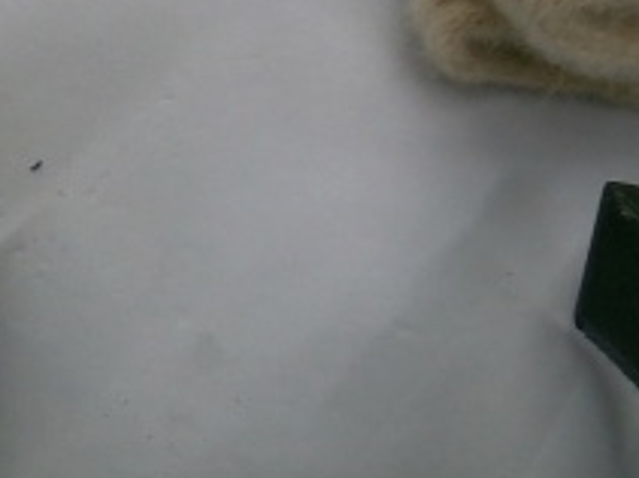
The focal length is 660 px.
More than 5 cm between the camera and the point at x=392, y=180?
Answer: Yes.
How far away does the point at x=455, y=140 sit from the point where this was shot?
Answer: Roughly 11.9 cm.
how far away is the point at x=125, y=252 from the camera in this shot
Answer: Roughly 10.0 cm.
